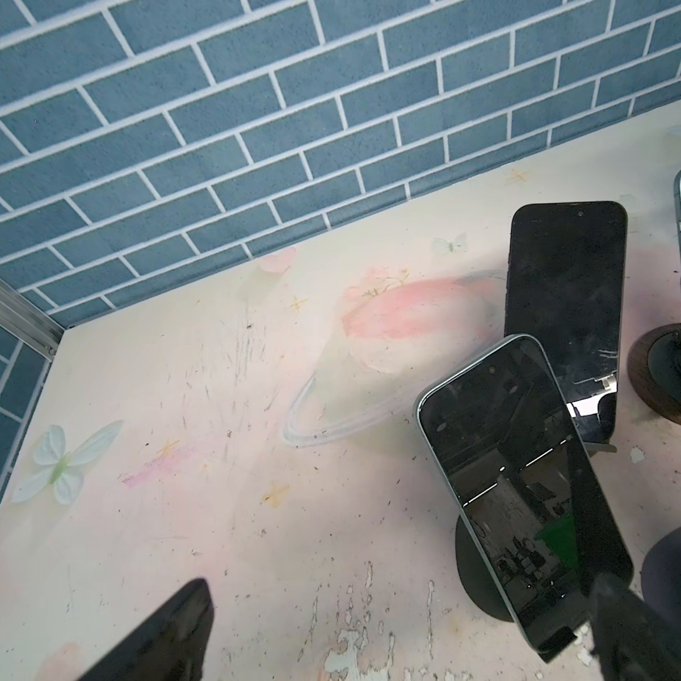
[request] Where is the dark round stand at pixel [474, 573] left-right relative to the gripper fingers, and how far? A rough figure will do.
[reply] Right by 6 cm
[request] Would you say the black phone at pixel [565, 270] is left or right of the gripper?
[reply] Right
[request] How far forward, along the gripper's axis, is the black phone at pixel [565, 270] from the tips of the jaws? A rough figure will do.
[reply] 19 cm
[request] How far must you still advance to be level with the dark round stand at pixel [474, 573]? A rough figure will do.
[reply] 11 cm
